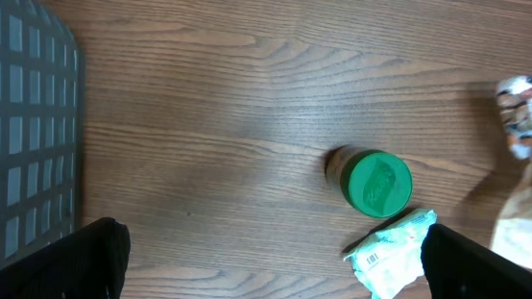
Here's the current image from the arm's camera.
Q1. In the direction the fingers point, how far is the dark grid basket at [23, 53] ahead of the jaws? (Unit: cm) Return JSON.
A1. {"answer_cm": 15.0}

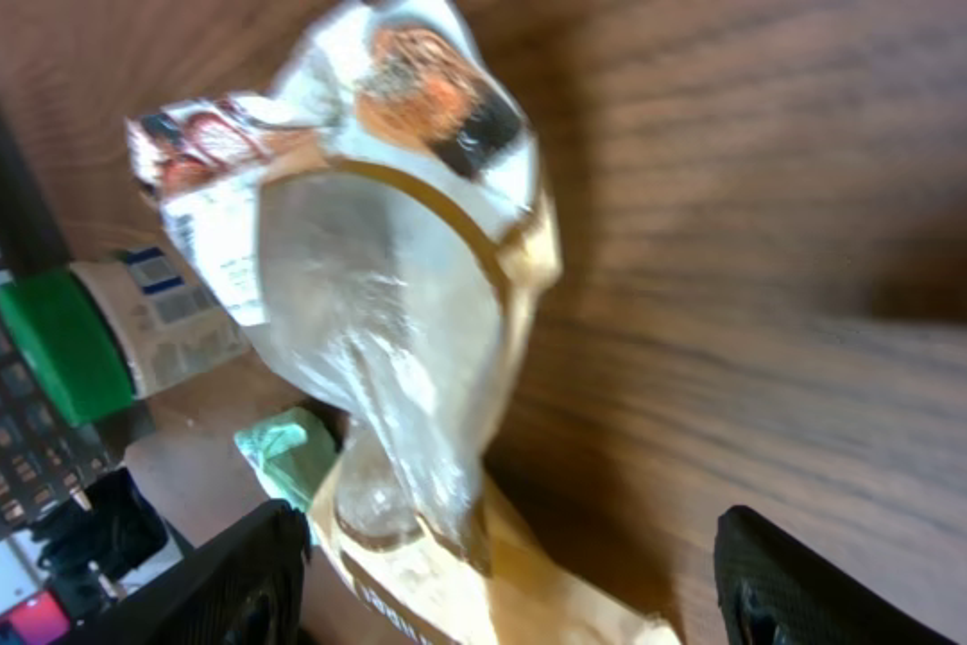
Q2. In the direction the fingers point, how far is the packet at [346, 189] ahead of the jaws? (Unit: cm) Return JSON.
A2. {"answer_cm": 5.7}

